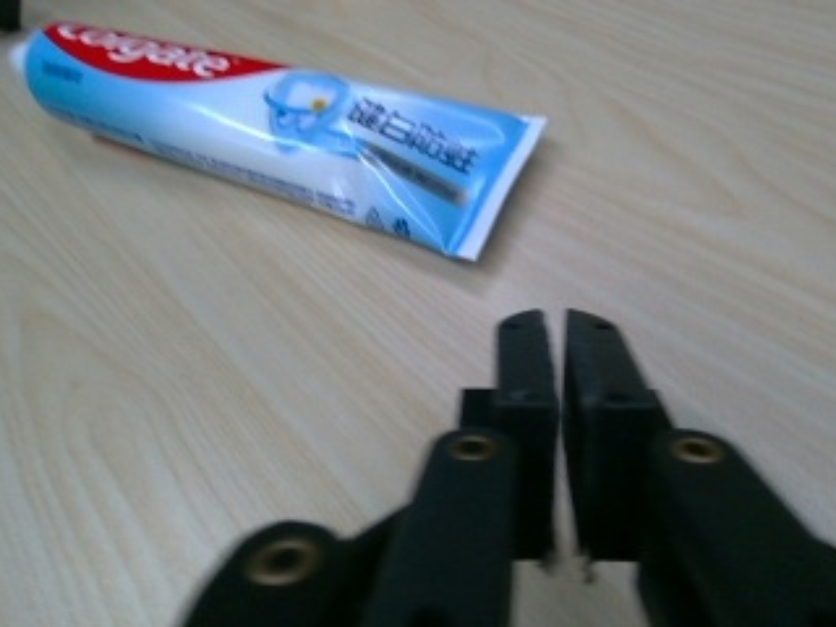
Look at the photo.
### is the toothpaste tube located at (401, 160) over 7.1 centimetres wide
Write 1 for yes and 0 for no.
0

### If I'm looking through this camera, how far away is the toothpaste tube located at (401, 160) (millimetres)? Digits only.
173

